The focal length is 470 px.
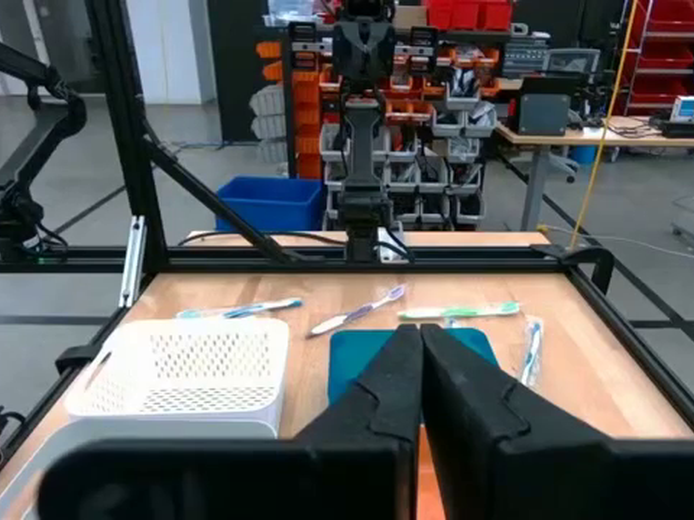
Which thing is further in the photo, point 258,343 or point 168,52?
point 168,52

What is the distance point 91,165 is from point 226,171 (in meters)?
1.414

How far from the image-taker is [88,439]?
426 mm

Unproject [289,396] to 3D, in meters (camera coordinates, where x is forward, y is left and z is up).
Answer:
(0.570, 0.068, -0.166)

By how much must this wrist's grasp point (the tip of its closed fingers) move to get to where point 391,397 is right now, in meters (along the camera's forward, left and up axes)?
(-0.040, 0.010, -0.001)

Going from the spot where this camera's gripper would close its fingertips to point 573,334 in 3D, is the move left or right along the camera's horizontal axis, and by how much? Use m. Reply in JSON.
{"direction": "right", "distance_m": 0.317}

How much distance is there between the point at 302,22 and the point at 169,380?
2512mm

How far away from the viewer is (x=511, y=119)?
2448mm

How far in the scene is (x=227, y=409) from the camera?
0.477m

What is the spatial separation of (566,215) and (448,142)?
157.0 cm

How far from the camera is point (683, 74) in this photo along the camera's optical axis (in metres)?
4.273

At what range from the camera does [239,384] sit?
538 millimetres

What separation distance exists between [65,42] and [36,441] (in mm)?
5765

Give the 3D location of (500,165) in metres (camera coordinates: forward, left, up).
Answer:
(4.520, -1.521, 0.934)

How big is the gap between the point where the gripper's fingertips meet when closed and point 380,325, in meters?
0.592

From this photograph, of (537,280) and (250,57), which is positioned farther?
(250,57)

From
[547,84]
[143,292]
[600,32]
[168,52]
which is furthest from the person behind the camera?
[168,52]

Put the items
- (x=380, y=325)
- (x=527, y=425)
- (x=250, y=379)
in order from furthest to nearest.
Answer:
1. (x=380, y=325)
2. (x=250, y=379)
3. (x=527, y=425)

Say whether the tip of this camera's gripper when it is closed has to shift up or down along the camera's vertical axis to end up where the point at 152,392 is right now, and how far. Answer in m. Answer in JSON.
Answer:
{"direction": "down", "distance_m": 0.131}

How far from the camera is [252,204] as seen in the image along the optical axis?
2438 millimetres

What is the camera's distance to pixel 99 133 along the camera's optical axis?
17.042 feet

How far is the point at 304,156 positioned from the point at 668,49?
3.942 metres

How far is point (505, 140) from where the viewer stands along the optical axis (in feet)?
7.868

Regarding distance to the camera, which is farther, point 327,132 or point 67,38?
point 67,38

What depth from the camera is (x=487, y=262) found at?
33.66 inches

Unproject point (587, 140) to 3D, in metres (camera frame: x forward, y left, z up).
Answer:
(2.256, -1.201, 0.595)

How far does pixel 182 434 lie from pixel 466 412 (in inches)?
16.78
